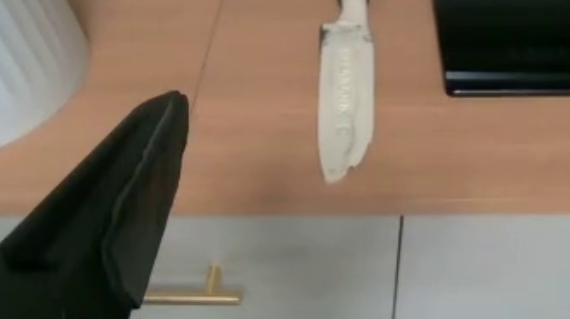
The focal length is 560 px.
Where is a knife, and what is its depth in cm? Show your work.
Location: (347, 76)
Endpoints: (321, 64), (373, 64)
Span in pixels = 373 - 321 = 52 px
Real span: about 3.7 cm
Depth = focal length * real span / span in pixels = 560 * 3.7 / 52 = 39.8 cm
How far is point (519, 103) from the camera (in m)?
0.402
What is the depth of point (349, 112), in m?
0.381
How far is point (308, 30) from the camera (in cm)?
45.1
